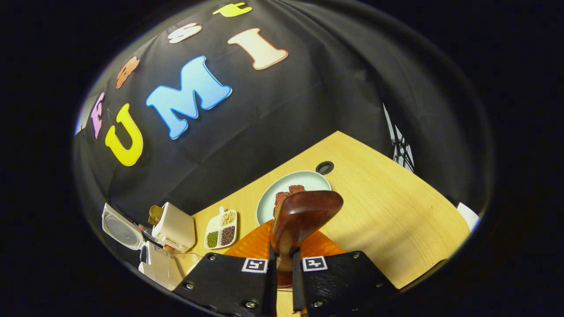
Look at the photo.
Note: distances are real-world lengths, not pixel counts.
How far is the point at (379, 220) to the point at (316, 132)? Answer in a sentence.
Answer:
In the real scene, the point at (379, 220) and the point at (316, 132) are separated by 46.1 cm, point to point.
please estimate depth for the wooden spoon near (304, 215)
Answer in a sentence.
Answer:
Seen from the camera, the wooden spoon near (304, 215) lies at a depth of 6.1 cm.
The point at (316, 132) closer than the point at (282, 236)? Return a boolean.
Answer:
false
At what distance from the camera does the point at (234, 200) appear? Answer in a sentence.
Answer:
The point at (234, 200) lies at roughly 48.6 cm from the camera.
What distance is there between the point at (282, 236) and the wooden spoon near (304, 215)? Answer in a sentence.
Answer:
The estimated distance from the wooden spoon near (304, 215) to the point at (282, 236) is 2.7 cm.
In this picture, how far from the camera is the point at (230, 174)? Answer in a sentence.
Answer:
From where the picture was taken, the point at (230, 174) is about 58.9 cm away.
